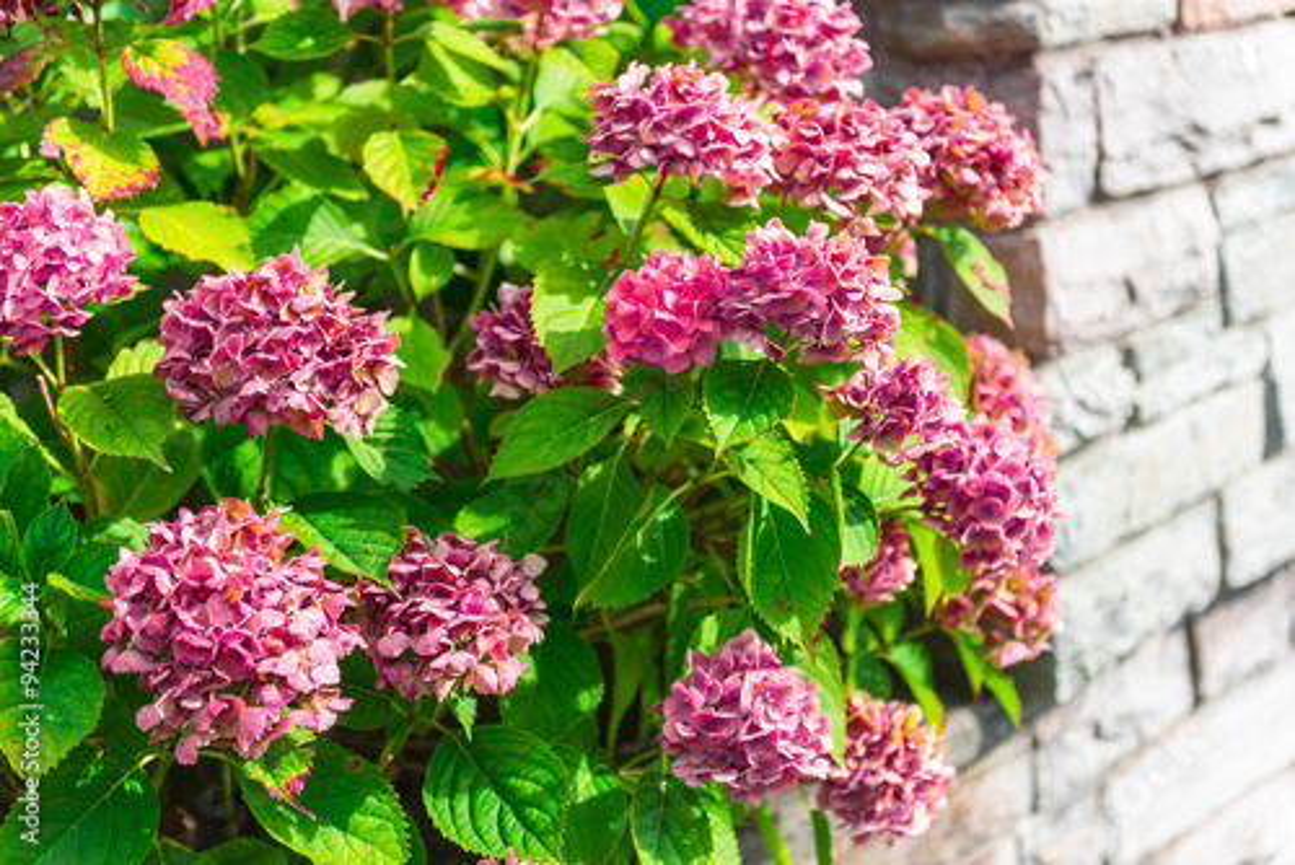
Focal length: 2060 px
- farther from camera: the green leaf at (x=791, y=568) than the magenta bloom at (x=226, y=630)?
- yep
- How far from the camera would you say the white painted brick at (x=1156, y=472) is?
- Estimated at 181.1 centimeters.
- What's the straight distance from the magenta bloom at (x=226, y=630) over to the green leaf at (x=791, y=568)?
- I get 36.9 centimeters.
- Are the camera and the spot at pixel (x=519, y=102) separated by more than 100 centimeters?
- yep
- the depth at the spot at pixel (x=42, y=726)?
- Around 115.1 centimeters.
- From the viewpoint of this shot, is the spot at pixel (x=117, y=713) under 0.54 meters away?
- nope
